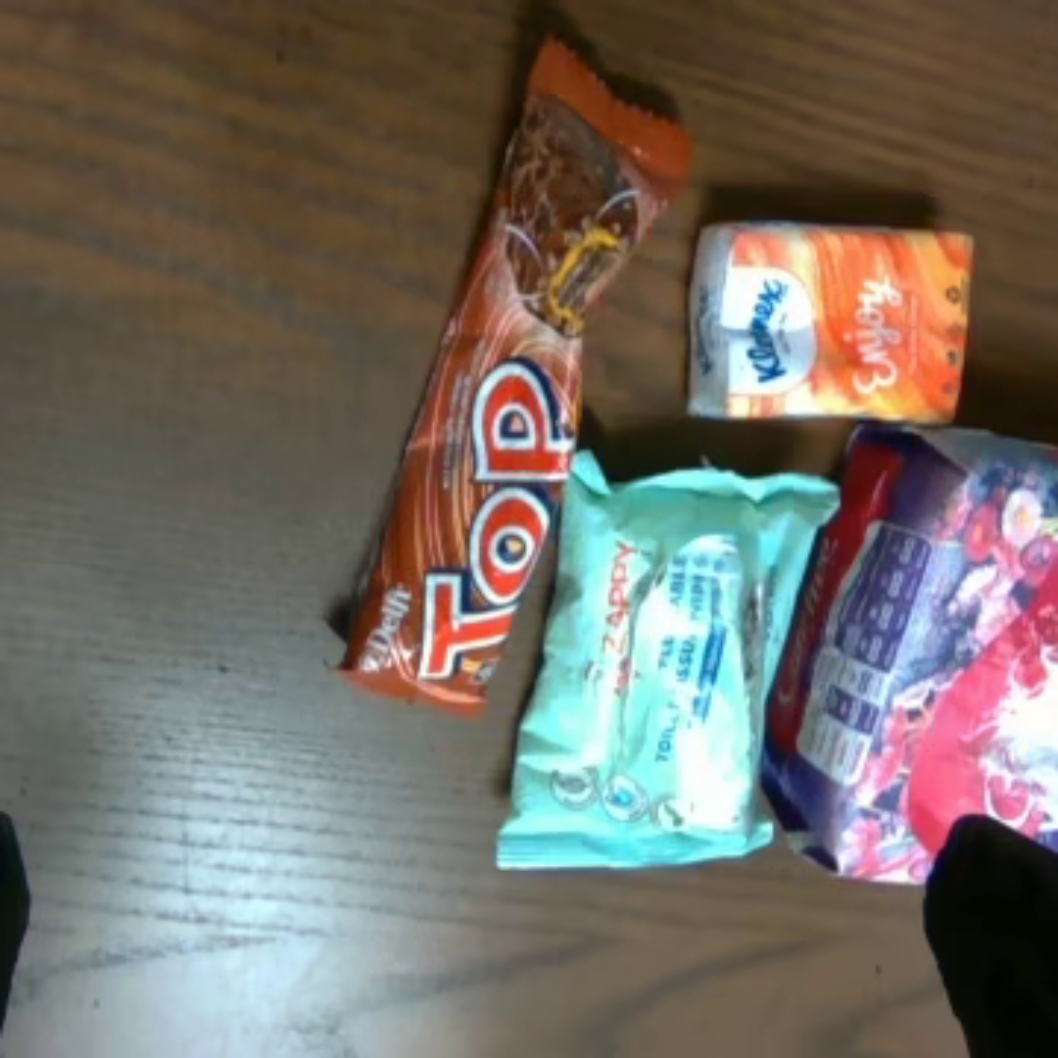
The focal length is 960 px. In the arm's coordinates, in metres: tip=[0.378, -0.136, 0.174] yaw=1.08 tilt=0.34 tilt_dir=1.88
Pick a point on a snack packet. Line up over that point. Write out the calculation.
Snack packet: pixel (598, 157)
Going straight down, the gripper lands at: (313, 514)
Error right in the image ≈ 0.071 m
Error up in the image ≈ 0.094 m
Image right, in the arm's axes = (cos(yaw), sin(yaw)) = (cos(1.08), sin(1.08)) = (0.471, 0.882)
Image up, in the arm's axes = (-sin(yaw), cos(yaw)) = (-0.882, 0.471)
Move = error right · image right + error up · image up = 0.071 · (0.471, 0.882) + 0.094 · (-0.882, 0.471) = (-0.049, 0.107) m
Target = tip + move = (0.378, -0.136) + (-0.049, 0.107) = (0.329, -0.029) m
Length of the move = √((-0.049)² + 0.107²) = 0.118 m
Lined up already (within 0.02 m)? 0.118 ≥ 0.02, so no
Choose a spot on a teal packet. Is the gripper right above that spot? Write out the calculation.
Teal packet: pixel (683, 559)
Going straight down, the gripper lands at: (313, 514)
Error right in the image ≈ 0.096 m
Error up in the image ≈ -0.009 m
Image right, in the arm's axes = (cos(yaw), sin(yaw)) = (cos(1.08), sin(1.08)) = (0.471, 0.882)
Image up, in the arm's axes = (-sin(yaw), cos(yaw)) = (-0.882, 0.471)
Move = error right · image right + error up · image up = 0.096 · (0.471, 0.882) + (-0.009) · (-0.882, 0.471) = (0.053, 0.080) m
Target = tip + move = (0.378, -0.136) + (0.053, 0.080) = (0.431, -0.056) m
Length of the move = √(0.053² + 0.080²) = 0.096 m
Lined up (within 0.02 m)? 0.096 ≥ 0.02, so no
